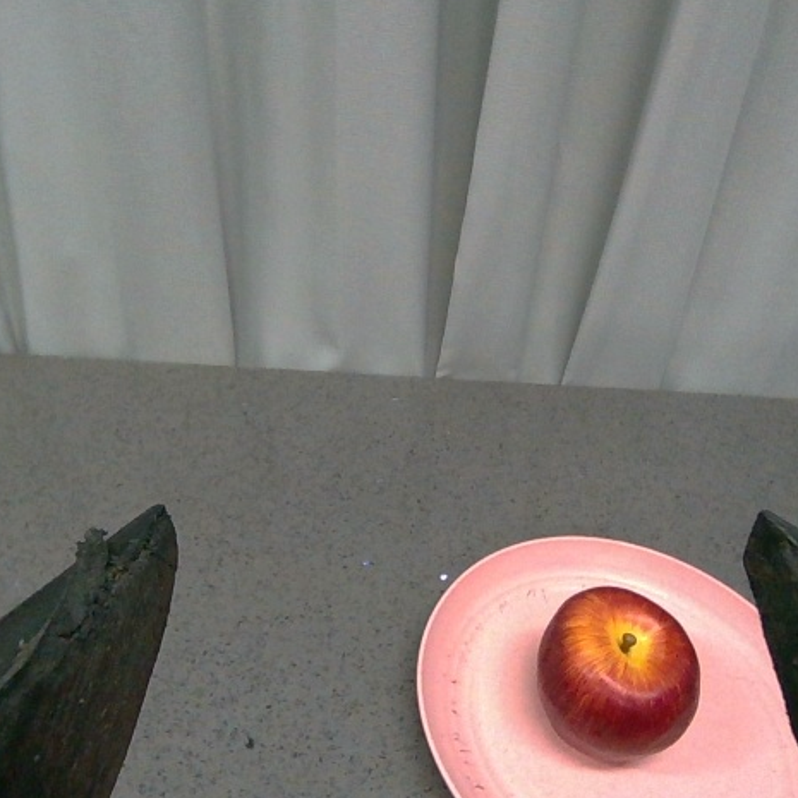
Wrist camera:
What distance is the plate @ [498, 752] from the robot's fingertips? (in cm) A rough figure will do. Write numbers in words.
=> thirty-one centimetres
